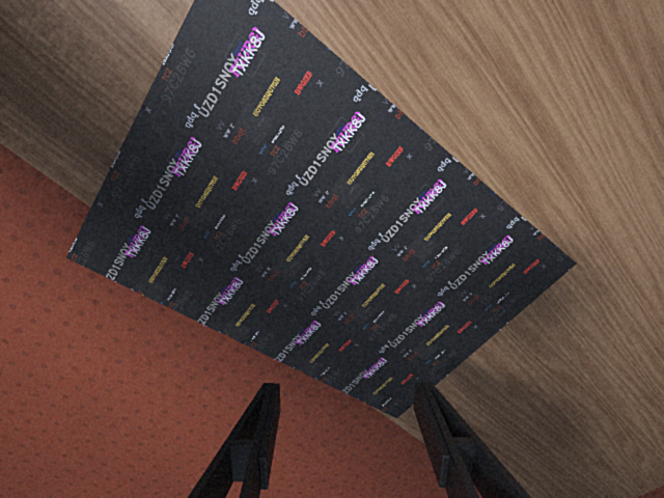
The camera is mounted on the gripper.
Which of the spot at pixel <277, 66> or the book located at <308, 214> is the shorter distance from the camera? It's the spot at pixel <277, 66>.
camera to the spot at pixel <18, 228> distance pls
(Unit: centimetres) Somewhere near 19.0 centimetres.
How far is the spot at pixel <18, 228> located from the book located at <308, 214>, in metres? About 0.154 metres.
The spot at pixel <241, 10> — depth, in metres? Estimated at 0.144 metres.
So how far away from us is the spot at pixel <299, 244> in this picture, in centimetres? Close to 19.3 centimetres.
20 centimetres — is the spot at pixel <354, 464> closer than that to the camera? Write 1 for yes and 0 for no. 0
